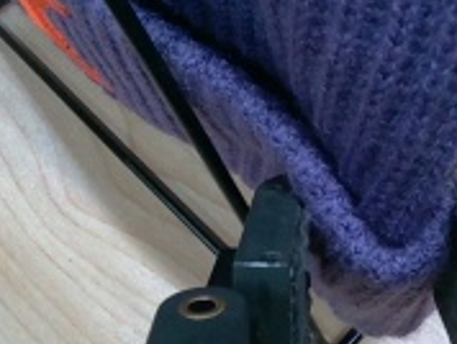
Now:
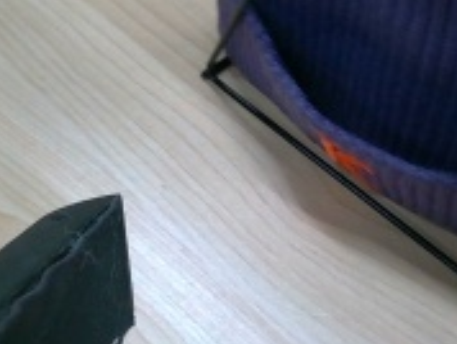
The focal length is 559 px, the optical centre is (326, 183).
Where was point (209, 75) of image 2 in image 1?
out of view
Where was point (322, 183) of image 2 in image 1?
[102, 163]
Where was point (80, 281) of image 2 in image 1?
on the gripper
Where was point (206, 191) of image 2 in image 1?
out of view
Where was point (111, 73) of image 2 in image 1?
out of view
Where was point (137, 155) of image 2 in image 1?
out of view
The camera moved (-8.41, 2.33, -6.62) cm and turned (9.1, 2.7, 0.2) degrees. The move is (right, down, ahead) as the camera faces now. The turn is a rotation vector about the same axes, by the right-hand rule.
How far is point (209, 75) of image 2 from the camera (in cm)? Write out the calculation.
In image 1: out of view, so can't triangulate
Depth ≈ 28.0 cm
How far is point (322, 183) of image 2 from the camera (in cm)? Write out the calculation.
In image 1: (102, 163)
Lens distortion: small
Corrected for the turn = (102, 163) rotated by (-9.1, -2.7, -0.2) degrees = (69, 254)
Disparity in x = 69 - 322 = -253 px
Pixels from centre = 69 - 326 = -257 px
Depth = (focal length × move right - pixels from centre × move ahead) / disparity = (559 × (-8.41) - (-257) × (-6.62)) / (-253) = (-4701.19 - 1701.34) / (-253) = -6402.53 / (-253) = 25.3 cm
